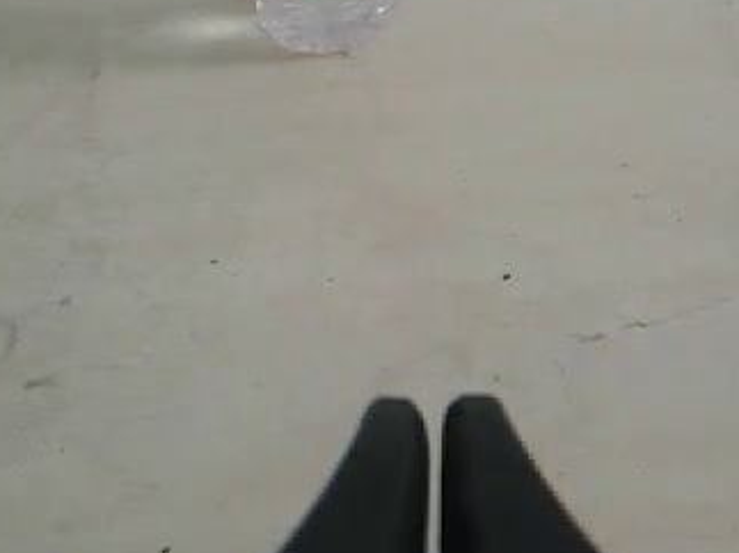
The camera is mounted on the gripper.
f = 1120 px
point (607, 389) depth: 325 mm
farthest of point (113, 99) and point (142, 407): point (113, 99)
viewer distance to point (536, 199): 389 mm
